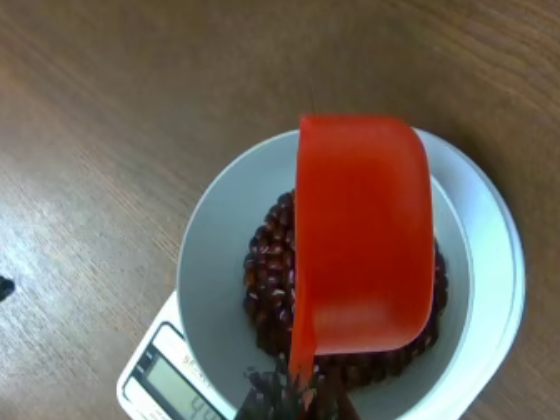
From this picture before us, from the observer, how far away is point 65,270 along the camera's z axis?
365 mm

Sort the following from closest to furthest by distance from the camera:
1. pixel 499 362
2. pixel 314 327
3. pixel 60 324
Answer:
pixel 314 327, pixel 499 362, pixel 60 324

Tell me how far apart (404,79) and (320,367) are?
159 mm

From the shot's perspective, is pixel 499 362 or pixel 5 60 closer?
pixel 499 362

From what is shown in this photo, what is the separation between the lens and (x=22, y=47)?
1.348 ft

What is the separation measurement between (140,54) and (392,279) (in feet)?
0.989

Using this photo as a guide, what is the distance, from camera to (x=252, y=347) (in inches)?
9.78

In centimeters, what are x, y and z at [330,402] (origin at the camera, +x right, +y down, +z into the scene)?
(0.8, 2.8, 8.0)

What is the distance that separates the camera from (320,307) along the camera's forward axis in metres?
0.113

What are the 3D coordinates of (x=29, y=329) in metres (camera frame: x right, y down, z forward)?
(-0.167, 0.080, 0.371)

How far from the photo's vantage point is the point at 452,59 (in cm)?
28.3

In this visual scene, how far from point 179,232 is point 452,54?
0.189 meters

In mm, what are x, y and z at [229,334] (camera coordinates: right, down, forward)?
(-22, 55, 243)

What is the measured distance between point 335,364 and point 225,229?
78 mm

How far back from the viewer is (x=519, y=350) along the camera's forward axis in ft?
0.826

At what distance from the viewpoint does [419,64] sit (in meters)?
0.291

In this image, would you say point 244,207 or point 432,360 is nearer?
point 432,360

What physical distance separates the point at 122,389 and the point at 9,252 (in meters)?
0.141

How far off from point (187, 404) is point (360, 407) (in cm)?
11.9

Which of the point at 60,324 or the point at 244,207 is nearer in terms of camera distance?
the point at 244,207

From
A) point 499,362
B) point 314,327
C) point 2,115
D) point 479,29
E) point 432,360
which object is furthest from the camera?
point 2,115

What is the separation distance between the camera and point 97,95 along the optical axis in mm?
376

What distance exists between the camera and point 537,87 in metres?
0.265
